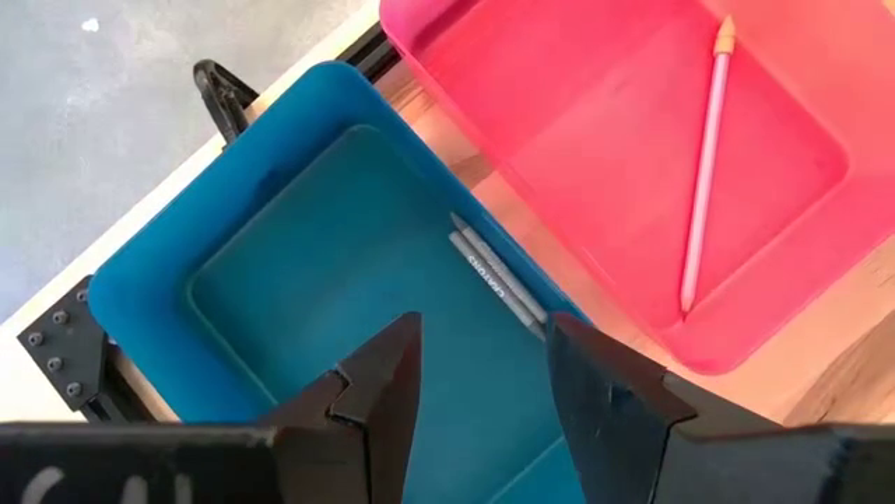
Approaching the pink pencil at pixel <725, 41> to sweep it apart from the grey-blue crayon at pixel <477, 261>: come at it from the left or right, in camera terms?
Left.
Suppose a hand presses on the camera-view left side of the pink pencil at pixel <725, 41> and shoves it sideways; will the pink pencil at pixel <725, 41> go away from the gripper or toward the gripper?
Away from the gripper.
